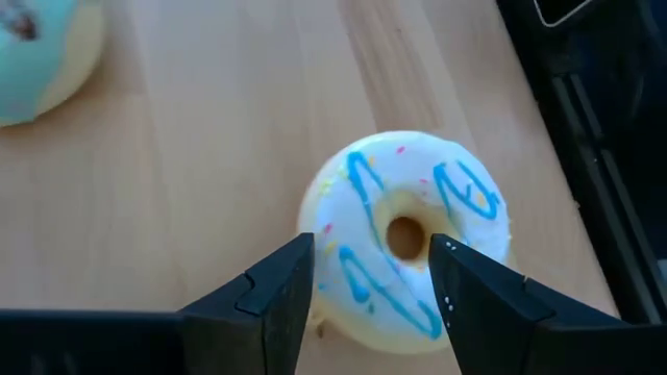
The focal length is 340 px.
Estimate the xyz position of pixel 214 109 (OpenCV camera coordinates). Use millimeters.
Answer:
(-50, -33, 137)

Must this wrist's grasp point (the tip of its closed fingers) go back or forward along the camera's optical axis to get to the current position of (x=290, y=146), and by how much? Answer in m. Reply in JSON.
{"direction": "forward", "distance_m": 0.031}

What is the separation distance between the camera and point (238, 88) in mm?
142

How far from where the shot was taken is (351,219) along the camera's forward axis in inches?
4.27

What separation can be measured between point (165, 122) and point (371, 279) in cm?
9.9

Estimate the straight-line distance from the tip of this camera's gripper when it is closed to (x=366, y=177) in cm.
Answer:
2.4

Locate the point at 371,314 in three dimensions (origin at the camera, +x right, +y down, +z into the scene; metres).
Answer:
(0.011, 0.038, 0.104)

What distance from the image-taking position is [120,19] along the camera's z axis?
0.14m

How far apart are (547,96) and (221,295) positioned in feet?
0.62

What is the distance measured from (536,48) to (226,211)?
0.597ft

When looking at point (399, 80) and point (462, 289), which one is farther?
point (399, 80)

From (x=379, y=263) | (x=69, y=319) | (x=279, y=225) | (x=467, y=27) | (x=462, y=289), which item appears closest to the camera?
(x=69, y=319)

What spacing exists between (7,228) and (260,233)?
0.08 m

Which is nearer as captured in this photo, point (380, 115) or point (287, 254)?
point (287, 254)

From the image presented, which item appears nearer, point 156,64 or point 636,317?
point 156,64

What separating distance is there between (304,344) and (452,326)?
60 millimetres

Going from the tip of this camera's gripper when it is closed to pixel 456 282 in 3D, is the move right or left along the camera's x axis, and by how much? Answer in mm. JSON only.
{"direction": "right", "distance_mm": 19}

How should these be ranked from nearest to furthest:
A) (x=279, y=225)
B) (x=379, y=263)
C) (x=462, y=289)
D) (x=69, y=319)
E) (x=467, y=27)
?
(x=69, y=319), (x=462, y=289), (x=379, y=263), (x=279, y=225), (x=467, y=27)

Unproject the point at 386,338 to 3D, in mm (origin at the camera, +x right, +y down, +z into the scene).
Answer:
(15, 46, 105)

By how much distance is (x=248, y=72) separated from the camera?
0.14 meters

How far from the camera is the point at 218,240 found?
0.408ft

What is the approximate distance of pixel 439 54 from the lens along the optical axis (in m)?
0.17

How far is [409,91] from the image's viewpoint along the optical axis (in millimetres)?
160

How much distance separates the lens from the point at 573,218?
0.16 metres

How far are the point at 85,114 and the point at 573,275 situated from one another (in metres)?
0.22

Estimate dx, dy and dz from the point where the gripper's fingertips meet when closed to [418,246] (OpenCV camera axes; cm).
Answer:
(2.0, 0.2, 1.5)

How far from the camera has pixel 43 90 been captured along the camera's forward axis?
117mm
